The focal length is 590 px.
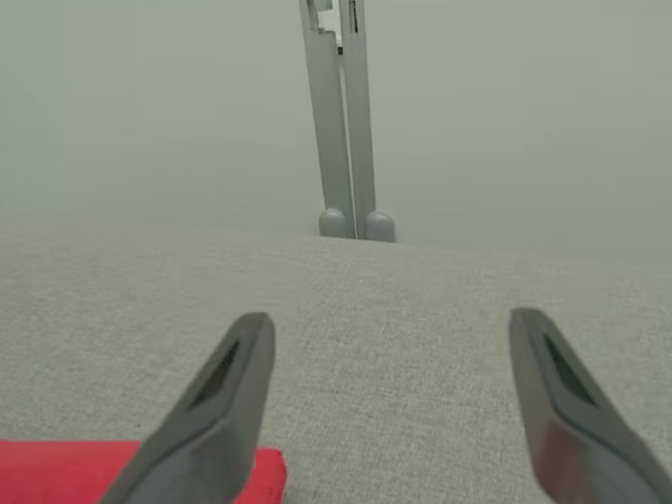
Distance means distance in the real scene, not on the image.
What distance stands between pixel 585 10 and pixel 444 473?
556 millimetres

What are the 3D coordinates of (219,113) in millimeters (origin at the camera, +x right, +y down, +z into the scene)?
(-156, -186, 819)

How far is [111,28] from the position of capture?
0.807 meters

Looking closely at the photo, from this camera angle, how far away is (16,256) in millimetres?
488

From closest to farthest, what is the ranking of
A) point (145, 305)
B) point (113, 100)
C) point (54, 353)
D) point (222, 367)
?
point (222, 367)
point (54, 353)
point (145, 305)
point (113, 100)

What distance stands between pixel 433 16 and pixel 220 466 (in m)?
0.673

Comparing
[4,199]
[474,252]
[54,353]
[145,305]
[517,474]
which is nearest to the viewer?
[517,474]

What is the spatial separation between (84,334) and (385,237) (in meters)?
0.512

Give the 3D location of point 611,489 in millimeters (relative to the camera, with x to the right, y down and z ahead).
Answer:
(34, 30, 71)

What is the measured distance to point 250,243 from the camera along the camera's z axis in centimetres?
47.8

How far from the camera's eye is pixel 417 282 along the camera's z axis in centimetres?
40.2

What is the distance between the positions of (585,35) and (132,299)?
1.763ft

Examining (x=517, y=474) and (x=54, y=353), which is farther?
(x=54, y=353)

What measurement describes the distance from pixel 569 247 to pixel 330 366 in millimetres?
526

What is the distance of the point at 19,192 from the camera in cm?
99.4

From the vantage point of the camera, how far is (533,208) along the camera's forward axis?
2.443 feet

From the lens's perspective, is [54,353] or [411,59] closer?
[54,353]

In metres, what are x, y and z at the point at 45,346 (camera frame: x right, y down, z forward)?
(-0.176, 0.058, 0.366)

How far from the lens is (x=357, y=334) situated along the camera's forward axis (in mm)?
348

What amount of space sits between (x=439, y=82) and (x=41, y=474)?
0.609 meters

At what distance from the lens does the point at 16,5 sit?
2.732 feet

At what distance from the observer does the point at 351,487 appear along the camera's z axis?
252mm

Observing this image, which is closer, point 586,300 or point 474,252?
point 586,300
